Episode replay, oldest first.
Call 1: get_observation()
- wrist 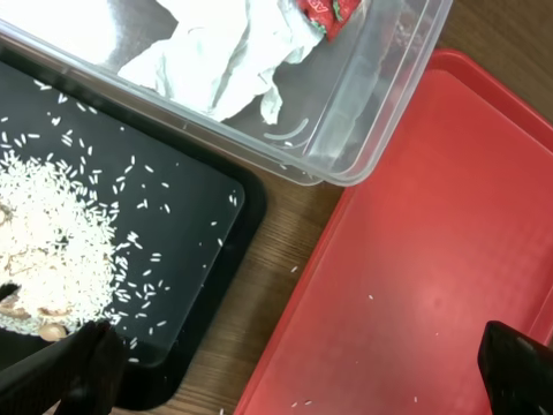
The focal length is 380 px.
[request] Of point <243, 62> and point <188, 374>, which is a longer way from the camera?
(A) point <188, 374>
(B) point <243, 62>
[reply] A
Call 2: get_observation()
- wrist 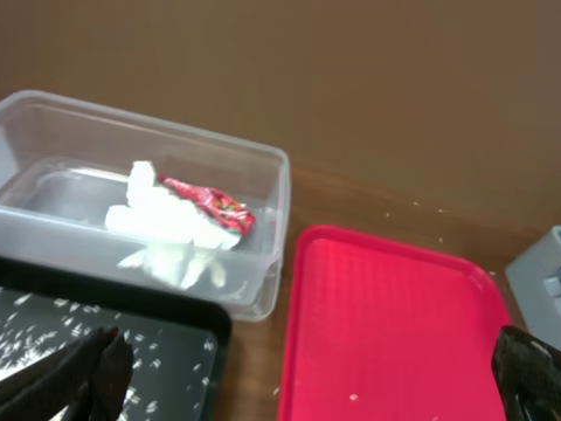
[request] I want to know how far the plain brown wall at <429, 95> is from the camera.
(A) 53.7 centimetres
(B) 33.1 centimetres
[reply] A
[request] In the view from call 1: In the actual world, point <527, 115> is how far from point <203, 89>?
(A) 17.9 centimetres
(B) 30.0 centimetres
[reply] B
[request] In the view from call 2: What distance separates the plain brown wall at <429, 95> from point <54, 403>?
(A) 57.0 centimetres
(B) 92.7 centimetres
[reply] A
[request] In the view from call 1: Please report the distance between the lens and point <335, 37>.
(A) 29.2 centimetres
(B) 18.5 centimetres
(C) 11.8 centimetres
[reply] A
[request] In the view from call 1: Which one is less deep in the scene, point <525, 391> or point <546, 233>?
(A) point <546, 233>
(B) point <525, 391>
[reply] B
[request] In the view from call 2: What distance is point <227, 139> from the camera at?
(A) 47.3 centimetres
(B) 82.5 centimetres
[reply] A
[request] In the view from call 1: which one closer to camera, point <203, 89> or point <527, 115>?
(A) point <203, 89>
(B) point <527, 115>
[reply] A
